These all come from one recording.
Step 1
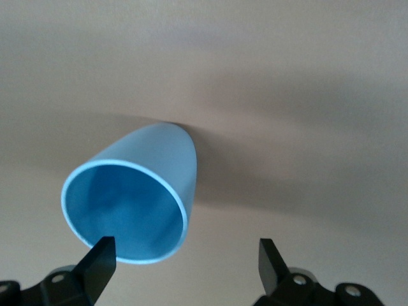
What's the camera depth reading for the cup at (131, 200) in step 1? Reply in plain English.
The cup at (131, 200) in step 1 sits about 0.208 meters away.
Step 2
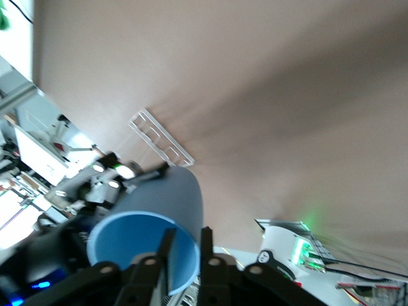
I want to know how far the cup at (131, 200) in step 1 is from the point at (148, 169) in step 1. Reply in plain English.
My estimate is 0.090 meters.
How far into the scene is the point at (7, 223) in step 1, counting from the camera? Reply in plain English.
It's roughly 0.310 meters from the lens.
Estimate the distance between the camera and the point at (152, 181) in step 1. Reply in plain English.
The point at (152, 181) in step 1 sits about 0.235 meters away.
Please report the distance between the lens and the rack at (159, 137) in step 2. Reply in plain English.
0.805 meters.
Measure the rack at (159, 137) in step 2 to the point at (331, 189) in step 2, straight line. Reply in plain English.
Straight line: 0.520 meters.
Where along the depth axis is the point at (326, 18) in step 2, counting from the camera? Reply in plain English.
0.332 meters from the camera.
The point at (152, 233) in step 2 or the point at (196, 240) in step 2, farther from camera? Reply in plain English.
It would be the point at (152, 233) in step 2.
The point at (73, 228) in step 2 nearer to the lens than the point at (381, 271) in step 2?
Yes.
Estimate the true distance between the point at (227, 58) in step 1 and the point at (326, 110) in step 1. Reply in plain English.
About 0.095 meters, straight-line.
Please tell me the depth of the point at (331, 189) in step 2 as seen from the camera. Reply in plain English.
Somewhere near 0.564 meters.
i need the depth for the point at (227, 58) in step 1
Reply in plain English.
Roughly 0.200 meters from the viewpoint.
